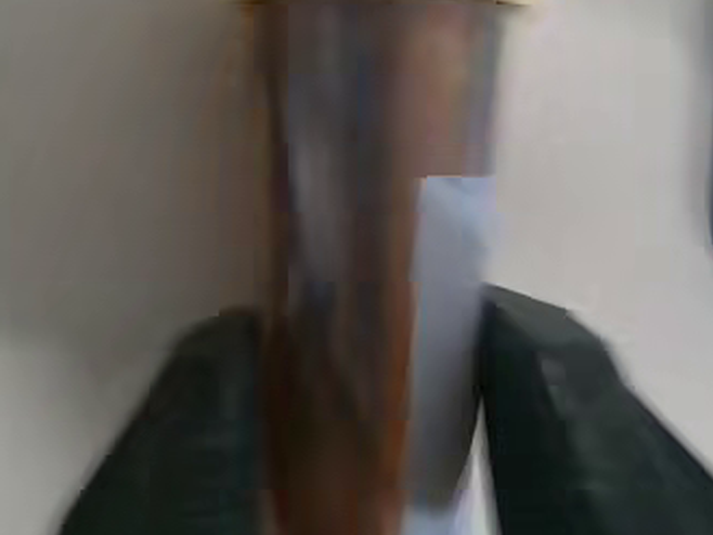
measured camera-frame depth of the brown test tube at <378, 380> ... 86 mm
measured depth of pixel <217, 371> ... 79 mm
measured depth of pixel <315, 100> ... 81 mm
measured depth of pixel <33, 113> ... 94 mm
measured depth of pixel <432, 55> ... 80 mm
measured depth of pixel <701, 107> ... 134 mm
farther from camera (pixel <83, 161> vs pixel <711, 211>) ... Pixel <711, 211>
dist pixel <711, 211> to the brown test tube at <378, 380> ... 79 mm
